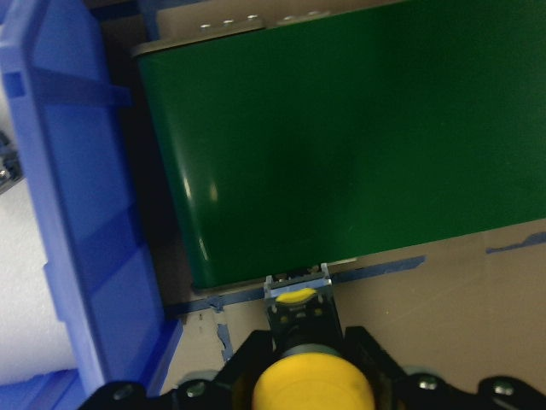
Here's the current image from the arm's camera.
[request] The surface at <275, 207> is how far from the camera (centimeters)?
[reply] The depth of the surface at <275, 207> is 25.2 centimeters.
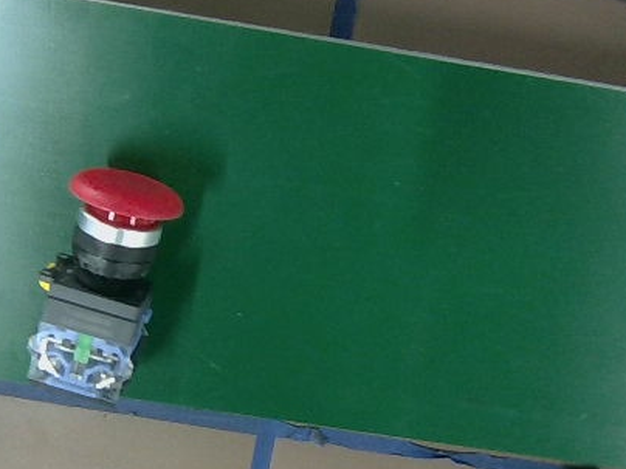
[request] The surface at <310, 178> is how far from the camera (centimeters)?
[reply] The depth of the surface at <310, 178> is 26.4 centimeters.
